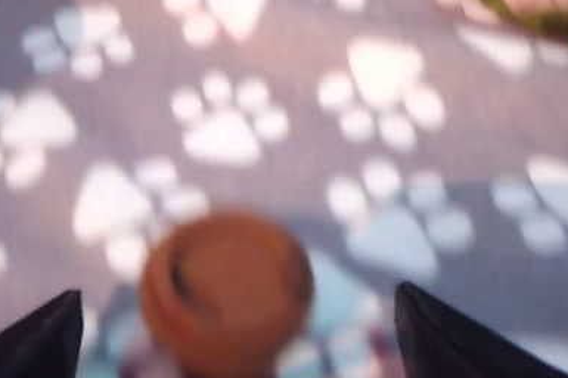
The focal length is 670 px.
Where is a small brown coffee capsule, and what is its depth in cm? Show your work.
Location: (226, 297)
Endpoints: (174, 360), (277, 223)
Span in pixels = sqrt((277 - 174)**2 + (360 - 223)**2) = 171 px
Real span ~ 3.0 cm
Distance = focal length * real span / span in pixels = 670 * 3.0 / 171 = 11.8 cm
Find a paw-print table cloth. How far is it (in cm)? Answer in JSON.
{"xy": [220, 5], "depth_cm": 19.5}
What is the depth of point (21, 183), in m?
0.16
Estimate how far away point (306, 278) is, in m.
0.11
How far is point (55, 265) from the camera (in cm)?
14.7
